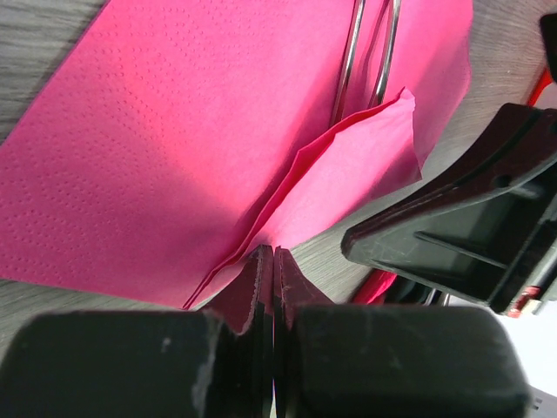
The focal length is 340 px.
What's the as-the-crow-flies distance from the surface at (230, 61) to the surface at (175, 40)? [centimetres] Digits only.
1.8
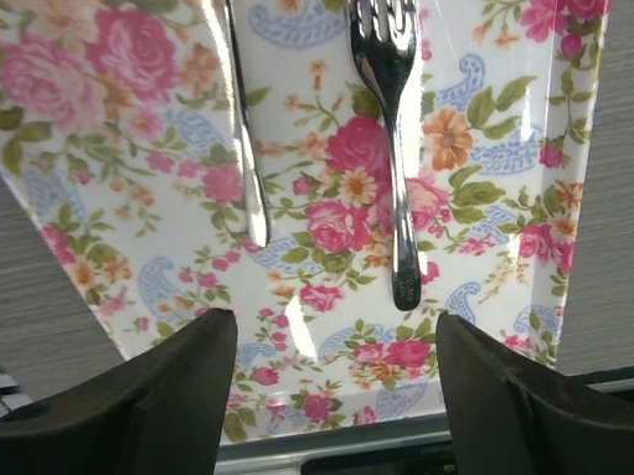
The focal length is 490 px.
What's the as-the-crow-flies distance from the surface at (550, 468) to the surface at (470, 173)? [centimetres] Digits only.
14.7
